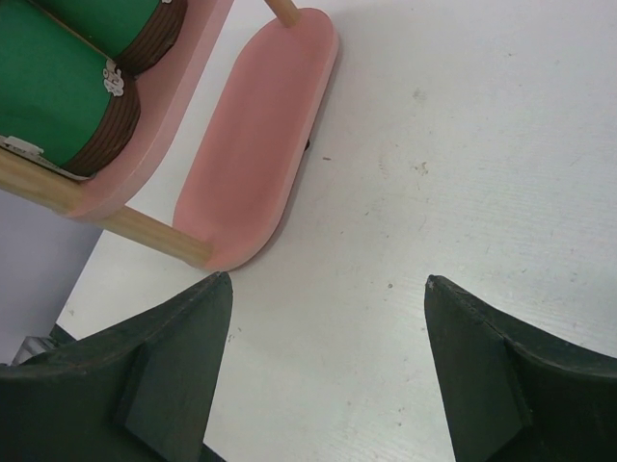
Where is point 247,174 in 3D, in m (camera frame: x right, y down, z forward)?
(-0.076, -0.071, 0.534)

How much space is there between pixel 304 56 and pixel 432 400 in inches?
17.70

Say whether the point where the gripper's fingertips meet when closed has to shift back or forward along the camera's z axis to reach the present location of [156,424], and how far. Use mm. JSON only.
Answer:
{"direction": "back", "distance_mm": 61}

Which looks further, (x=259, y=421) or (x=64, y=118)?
(x=259, y=421)

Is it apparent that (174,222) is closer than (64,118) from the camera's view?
No

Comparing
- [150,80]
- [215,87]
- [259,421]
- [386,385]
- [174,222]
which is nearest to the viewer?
[386,385]

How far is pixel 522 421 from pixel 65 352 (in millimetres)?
85

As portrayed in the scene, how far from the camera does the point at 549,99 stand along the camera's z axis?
0.381 meters

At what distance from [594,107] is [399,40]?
0.248m

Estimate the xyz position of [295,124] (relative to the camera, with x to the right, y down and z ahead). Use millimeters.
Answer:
(-15, -132, 520)

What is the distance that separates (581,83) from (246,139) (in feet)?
1.268

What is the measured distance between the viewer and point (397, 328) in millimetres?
381

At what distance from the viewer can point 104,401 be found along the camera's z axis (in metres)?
0.069

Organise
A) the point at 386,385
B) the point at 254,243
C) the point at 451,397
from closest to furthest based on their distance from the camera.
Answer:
1. the point at 451,397
2. the point at 386,385
3. the point at 254,243

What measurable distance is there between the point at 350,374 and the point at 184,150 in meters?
0.458

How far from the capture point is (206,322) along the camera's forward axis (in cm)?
12.1

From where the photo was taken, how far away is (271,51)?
606mm

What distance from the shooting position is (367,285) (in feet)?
1.362

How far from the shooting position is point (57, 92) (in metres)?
0.327

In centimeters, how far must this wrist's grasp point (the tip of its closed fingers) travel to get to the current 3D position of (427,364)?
24.6

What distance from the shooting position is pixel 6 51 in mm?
299

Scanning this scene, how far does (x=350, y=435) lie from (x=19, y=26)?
413 mm

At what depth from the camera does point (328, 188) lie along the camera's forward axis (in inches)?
19.25

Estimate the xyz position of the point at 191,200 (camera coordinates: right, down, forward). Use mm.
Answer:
(-156, -41, 574)

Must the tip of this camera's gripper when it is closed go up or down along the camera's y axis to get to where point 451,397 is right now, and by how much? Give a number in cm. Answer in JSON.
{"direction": "down", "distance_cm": 2.9}

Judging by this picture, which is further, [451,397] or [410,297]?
[410,297]

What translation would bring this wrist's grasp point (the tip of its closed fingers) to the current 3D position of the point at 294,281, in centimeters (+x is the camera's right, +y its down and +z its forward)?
(-2.1, 3.8, 31.6)
